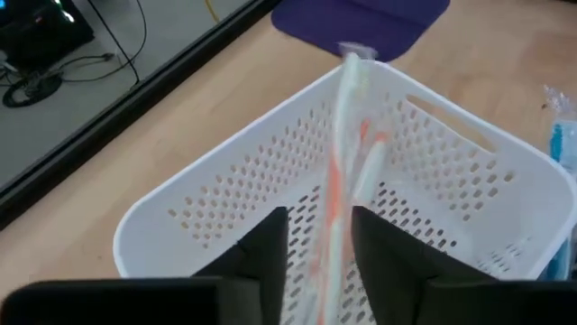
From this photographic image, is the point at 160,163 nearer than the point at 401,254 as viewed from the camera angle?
No

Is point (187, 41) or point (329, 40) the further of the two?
point (187, 41)

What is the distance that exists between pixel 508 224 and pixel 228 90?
0.271 m

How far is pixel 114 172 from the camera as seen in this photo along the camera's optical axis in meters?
0.270

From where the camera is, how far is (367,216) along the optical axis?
0.311 feet

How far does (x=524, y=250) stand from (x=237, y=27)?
36.2 cm

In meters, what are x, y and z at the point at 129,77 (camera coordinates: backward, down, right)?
(-1.718, -0.522, -0.958)

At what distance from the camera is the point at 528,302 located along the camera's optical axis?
0.036m

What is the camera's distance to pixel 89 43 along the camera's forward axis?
6.433 ft

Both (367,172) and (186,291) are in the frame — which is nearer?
(186,291)

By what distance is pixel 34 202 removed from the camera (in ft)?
0.845

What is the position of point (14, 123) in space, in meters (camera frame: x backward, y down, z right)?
(-1.597, -0.233, -1.525)

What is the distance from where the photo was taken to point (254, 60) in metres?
0.341

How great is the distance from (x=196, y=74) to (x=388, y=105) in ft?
0.760

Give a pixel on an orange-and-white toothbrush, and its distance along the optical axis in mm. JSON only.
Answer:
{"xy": [335, 185], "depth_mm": 186}

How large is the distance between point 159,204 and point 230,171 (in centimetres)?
4.6

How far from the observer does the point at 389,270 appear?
7.4cm

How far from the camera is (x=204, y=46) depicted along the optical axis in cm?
34.3
